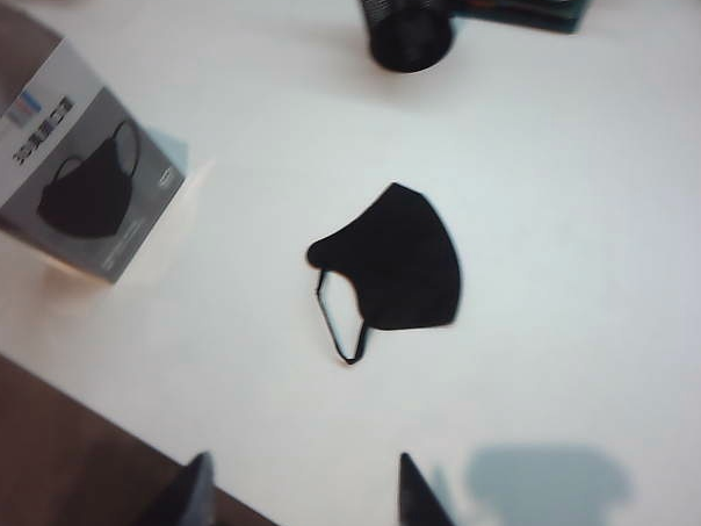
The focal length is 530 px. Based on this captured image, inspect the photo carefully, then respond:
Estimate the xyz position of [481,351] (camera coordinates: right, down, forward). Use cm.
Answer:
(9.1, 6.2, 37.0)

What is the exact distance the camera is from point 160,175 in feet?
1.543

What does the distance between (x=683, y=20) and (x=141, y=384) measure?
0.553m

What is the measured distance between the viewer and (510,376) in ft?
1.175

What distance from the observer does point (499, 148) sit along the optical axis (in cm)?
44.2

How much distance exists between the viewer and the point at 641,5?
0.478 metres

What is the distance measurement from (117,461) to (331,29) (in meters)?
0.452

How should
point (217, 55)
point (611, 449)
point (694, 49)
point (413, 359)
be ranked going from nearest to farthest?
point (611, 449) → point (413, 359) → point (694, 49) → point (217, 55)

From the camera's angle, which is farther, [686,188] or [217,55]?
[217,55]

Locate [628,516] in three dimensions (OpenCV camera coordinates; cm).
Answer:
(16.2, 14.7, 30.9)

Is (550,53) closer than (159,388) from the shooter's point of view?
No

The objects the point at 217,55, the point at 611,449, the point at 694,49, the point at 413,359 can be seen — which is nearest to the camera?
the point at 611,449

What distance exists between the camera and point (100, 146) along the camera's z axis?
405 millimetres

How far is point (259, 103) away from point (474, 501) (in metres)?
0.404

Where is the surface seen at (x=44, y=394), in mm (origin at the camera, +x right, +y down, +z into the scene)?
(-250, 107, 435)

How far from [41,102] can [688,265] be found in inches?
17.83

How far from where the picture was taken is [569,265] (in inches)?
15.08

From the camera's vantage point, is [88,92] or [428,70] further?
[428,70]

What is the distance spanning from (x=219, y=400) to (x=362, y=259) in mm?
153

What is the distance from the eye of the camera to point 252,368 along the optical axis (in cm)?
40.3

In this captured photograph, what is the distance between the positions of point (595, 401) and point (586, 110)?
24.0 cm

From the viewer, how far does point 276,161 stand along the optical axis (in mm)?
491

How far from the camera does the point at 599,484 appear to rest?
0.319m
